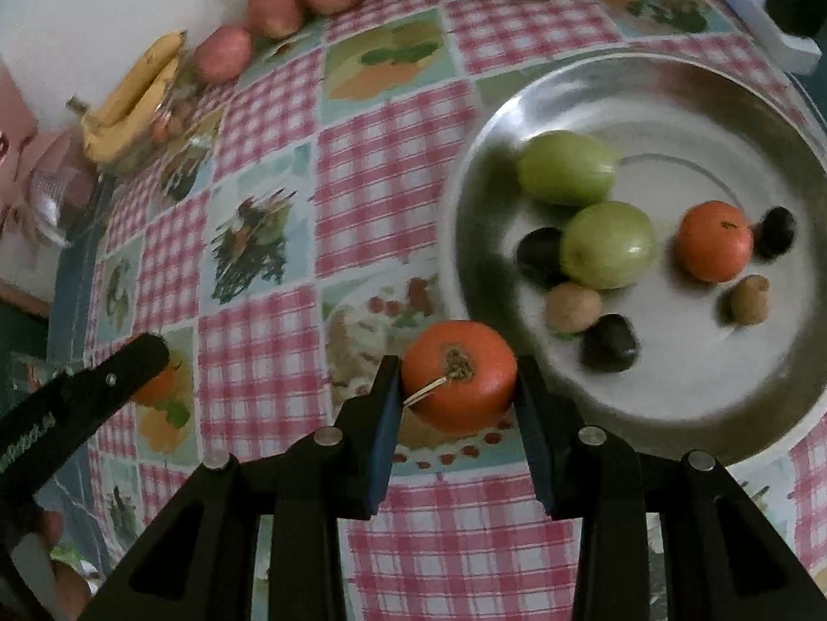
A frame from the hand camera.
**Question:** Which one is closer up, the tomato seen at column 468, row 353 or the steel plate?
**Answer:** tomato

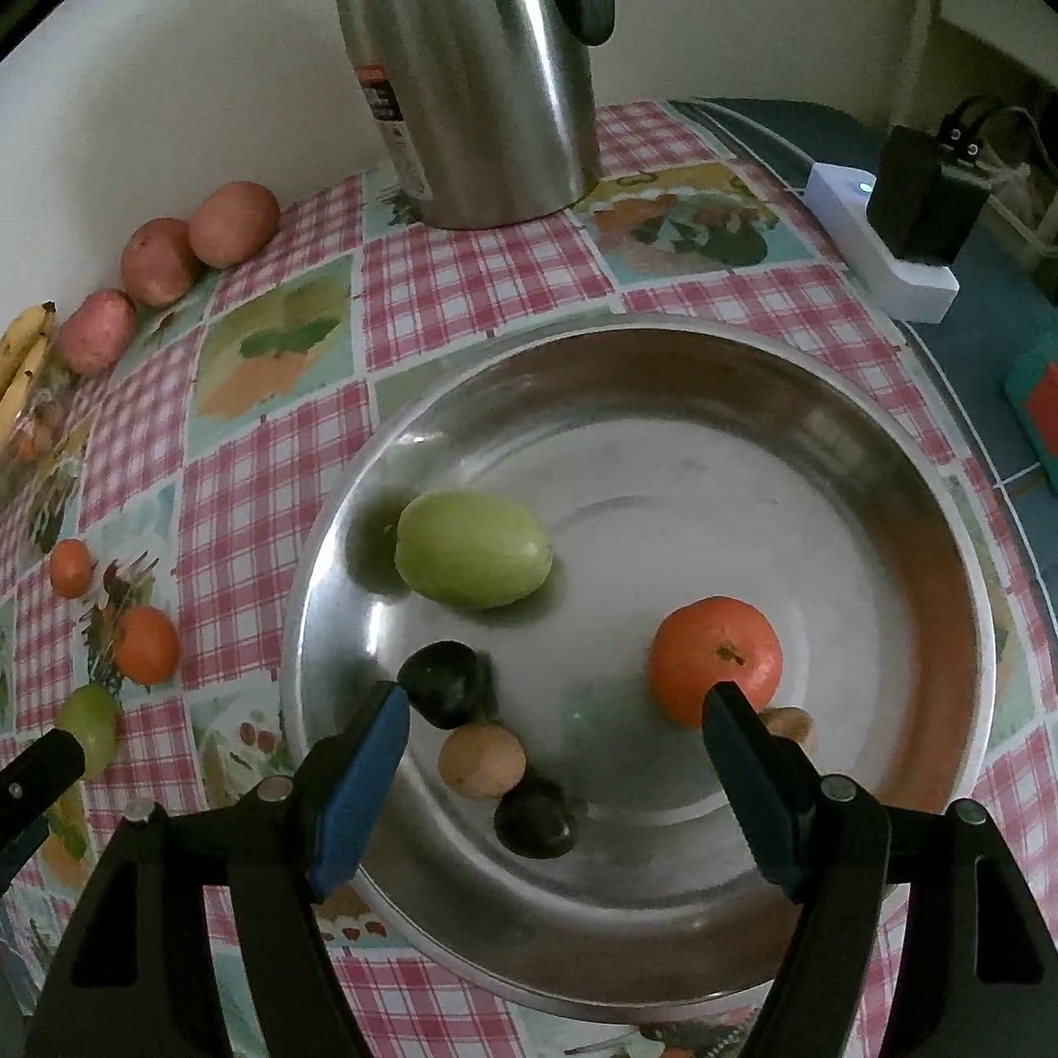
**Question:** Which one is closer up, the orange fruit seen at column 710, row 640 or the silver plate?
**Answer:** orange fruit

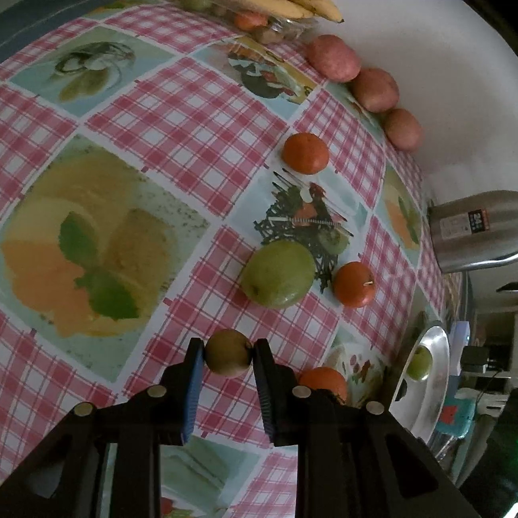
**Question:** Which one is closer up, the green fruit seen at column 277, row 275 or the small brownish-yellow fruit seen at column 229, row 349?
**Answer:** small brownish-yellow fruit

